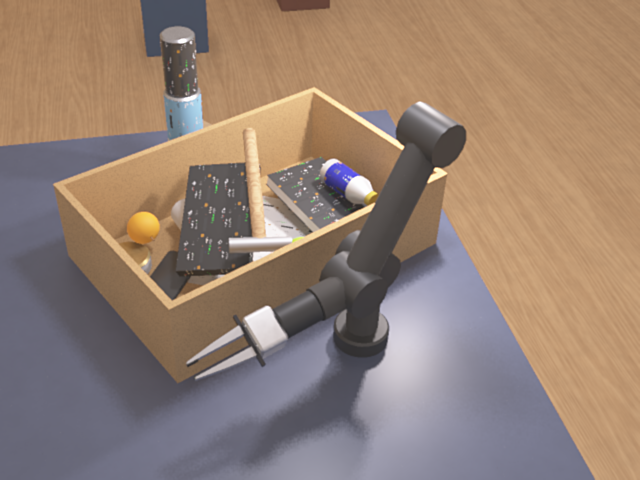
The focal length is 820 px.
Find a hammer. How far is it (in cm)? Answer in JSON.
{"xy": [255, 206], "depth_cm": 148.1}
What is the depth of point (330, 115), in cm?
174.0
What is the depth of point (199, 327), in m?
1.306
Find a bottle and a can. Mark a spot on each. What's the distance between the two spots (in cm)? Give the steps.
Bottle: pixel (347, 183), depth ≈ 161.2 cm
Can: pixel (179, 61), depth ≈ 156.9 cm
Offset in the image plane ≈ 39.7 cm
Depth offset = 161.2 - 156.9 = 4.3 cm
Distance = √(offset in the image plane² + depth offset²) = √(39.7² + 4.3²) = 39.9 cm
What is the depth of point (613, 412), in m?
2.160
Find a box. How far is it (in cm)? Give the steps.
Pixel: (214, 220)
Edge pixels: (182, 221), (250, 217)
Size in pixels = √((250 - 182)² + (221 - 217)²) = 68 px
Real size ≈ 12.9 cm
Depth = focal length · real size / size in pixels = 820 · 12.9 / 68 = 155.6 cm
